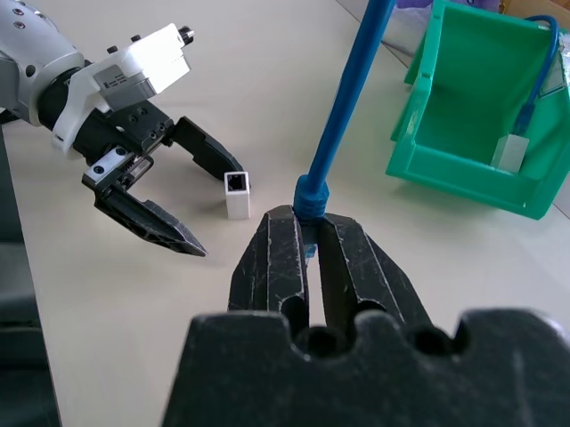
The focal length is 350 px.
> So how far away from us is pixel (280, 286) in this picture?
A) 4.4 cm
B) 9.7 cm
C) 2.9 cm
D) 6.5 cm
D
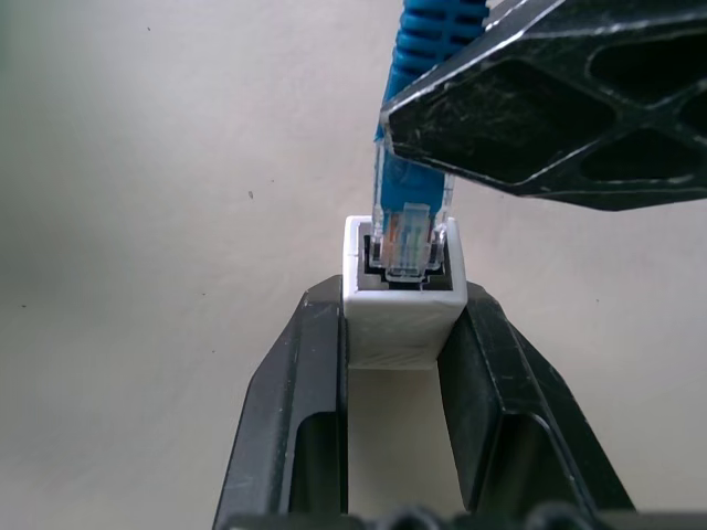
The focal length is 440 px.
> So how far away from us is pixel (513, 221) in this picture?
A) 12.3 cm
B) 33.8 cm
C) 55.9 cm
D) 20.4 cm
A
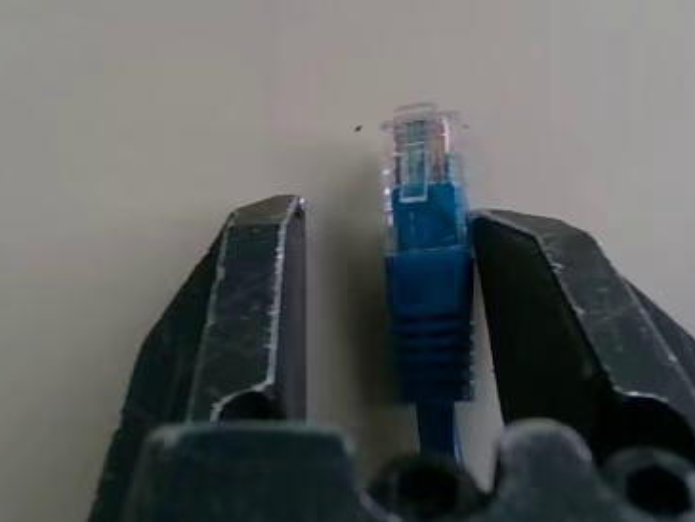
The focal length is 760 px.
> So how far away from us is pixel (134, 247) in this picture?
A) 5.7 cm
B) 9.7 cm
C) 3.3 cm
B
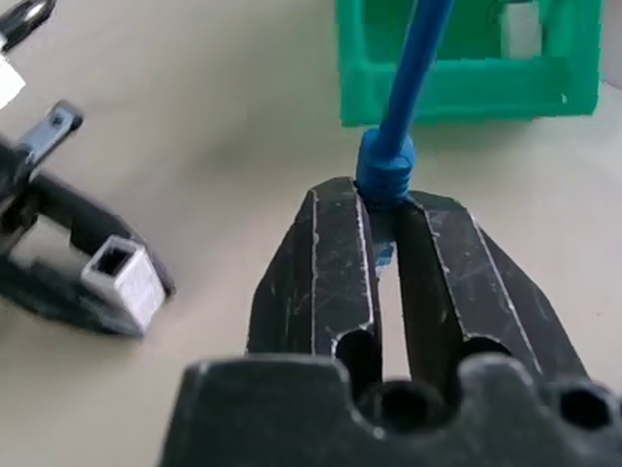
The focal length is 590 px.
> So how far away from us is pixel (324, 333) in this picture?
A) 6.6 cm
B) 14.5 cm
A
